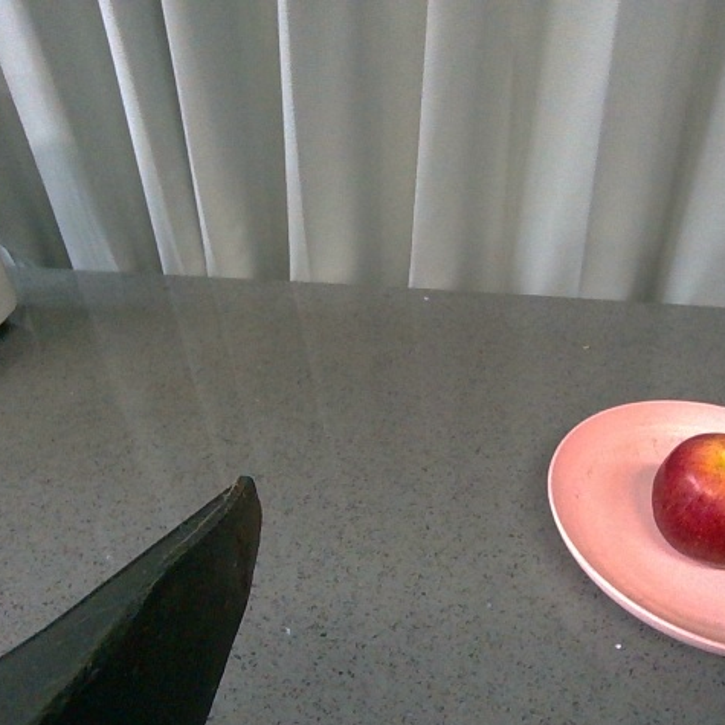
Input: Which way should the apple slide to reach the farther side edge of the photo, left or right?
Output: left
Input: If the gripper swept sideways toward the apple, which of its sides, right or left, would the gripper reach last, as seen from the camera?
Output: right
